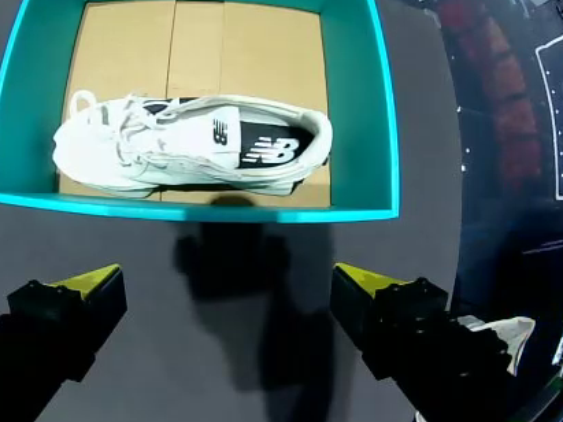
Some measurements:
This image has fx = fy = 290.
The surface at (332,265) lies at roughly 384 millimeters from the camera.
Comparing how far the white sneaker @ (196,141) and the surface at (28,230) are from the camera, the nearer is the white sneaker @ (196,141).
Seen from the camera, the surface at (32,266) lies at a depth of 280 millimeters.
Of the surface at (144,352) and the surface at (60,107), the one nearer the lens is the surface at (60,107).
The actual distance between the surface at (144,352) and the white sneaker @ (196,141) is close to 291 millimeters.
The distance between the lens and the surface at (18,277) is 274 millimeters.
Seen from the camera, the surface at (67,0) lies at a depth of 219 millimeters.
